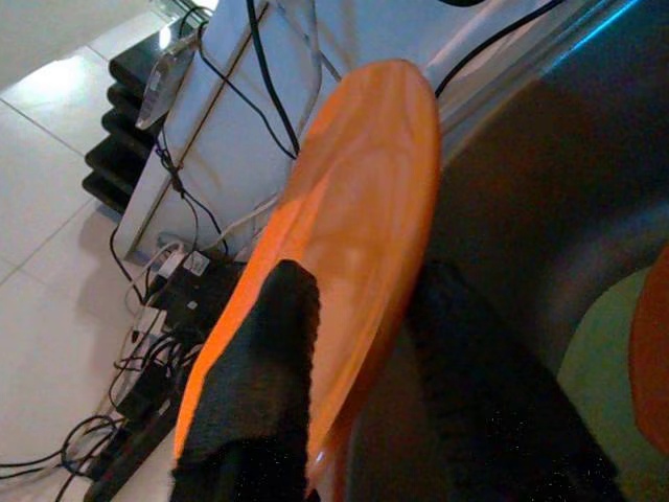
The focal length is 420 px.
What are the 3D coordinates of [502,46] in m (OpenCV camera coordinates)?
(0.148, -0.174, 0.362)

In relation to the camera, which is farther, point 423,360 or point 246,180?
point 246,180

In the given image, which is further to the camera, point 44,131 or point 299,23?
point 44,131

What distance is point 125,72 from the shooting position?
58.0cm

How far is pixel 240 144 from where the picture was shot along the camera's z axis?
1.781ft

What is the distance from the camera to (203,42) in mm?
444

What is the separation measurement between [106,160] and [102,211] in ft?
0.52

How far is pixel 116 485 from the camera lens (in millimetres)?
557

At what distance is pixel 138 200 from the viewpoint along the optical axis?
27.92 inches

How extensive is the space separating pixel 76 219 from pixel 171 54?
55.9cm

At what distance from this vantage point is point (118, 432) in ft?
1.91

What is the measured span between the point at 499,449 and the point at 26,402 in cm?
80.9

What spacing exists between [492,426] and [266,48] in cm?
45.0

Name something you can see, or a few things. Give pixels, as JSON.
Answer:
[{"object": "orange plate", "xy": [355, 230]}]

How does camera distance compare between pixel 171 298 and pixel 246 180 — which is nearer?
pixel 246 180

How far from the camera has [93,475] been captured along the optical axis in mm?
575

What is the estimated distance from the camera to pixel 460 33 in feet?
1.25

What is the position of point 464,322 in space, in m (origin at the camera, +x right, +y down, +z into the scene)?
(0.023, 0.014, 0.073)
